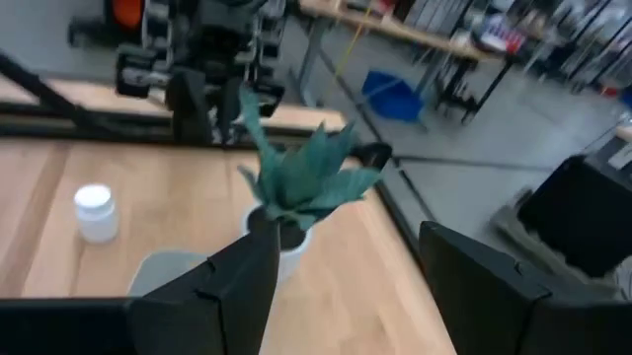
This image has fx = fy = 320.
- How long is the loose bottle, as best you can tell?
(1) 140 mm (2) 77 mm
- (2) 77 mm
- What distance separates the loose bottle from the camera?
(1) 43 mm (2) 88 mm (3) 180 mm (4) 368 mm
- (4) 368 mm
